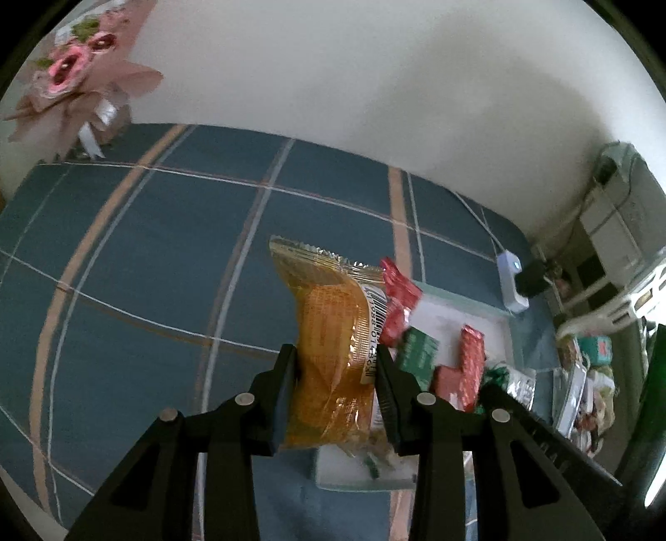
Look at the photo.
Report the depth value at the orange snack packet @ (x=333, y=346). 10.1 centimetres.
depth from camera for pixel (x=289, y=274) 11.8 centimetres.
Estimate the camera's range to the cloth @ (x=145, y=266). 23.8 centimetres.
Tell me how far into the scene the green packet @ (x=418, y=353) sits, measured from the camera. 25.4 centimetres.
